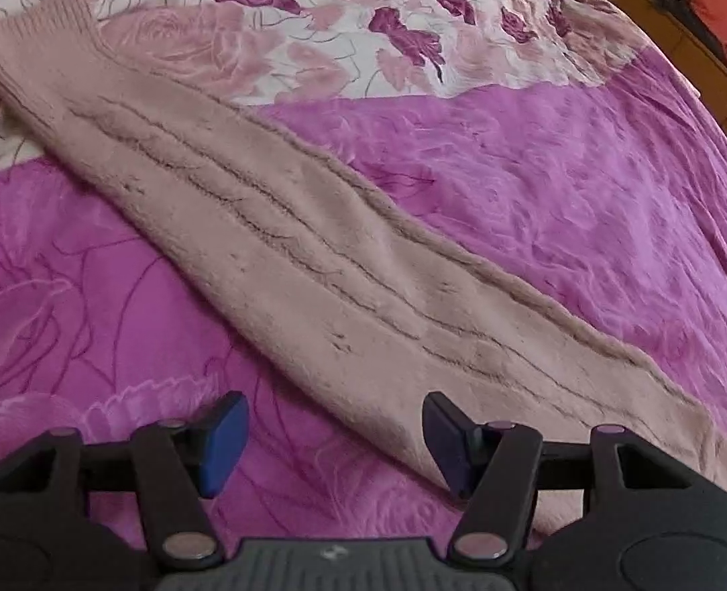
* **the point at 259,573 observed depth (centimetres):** 5.5
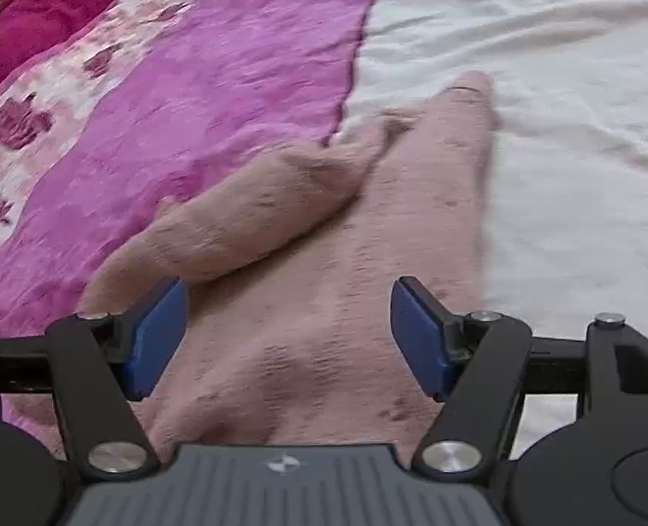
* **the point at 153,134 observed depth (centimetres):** 56.1
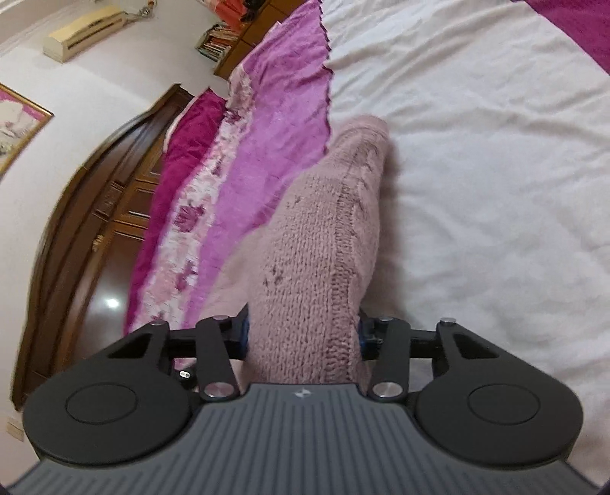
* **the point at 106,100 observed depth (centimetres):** 133.5
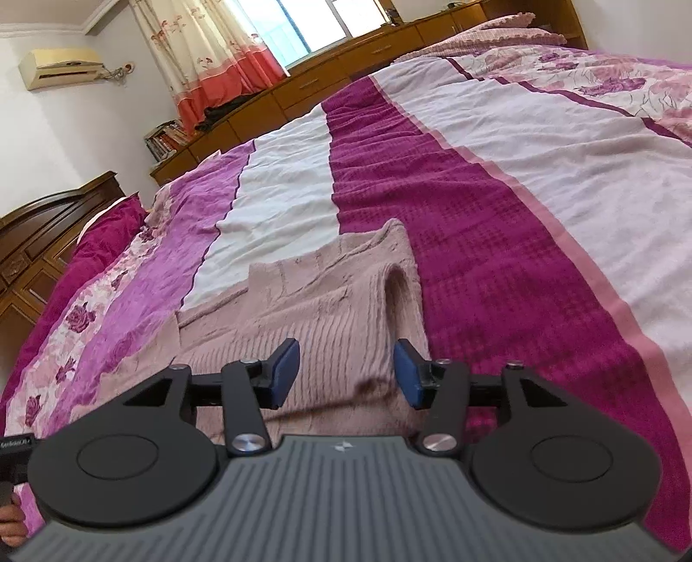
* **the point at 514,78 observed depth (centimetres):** 49.1
